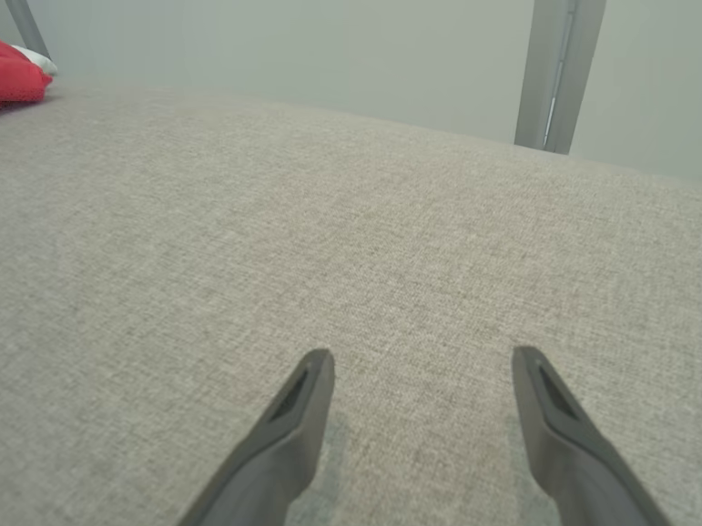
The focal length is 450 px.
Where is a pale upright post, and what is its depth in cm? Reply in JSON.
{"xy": [554, 71], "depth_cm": 47.4}
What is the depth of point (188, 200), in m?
0.194
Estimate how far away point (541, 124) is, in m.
0.514
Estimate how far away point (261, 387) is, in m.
0.121
